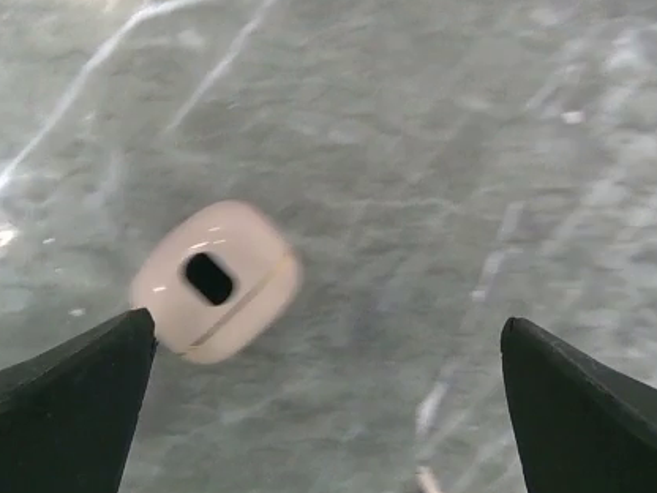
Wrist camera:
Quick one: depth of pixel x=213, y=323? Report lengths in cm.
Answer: around 20.3 centimetres
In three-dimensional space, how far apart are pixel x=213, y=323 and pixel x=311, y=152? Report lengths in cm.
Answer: around 7.1 centimetres
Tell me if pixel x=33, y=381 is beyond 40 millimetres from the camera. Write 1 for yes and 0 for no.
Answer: 1
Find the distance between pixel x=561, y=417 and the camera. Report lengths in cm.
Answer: around 10.5 centimetres
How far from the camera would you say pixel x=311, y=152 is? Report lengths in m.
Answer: around 0.226 metres
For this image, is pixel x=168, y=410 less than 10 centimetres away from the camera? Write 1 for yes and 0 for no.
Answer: 0
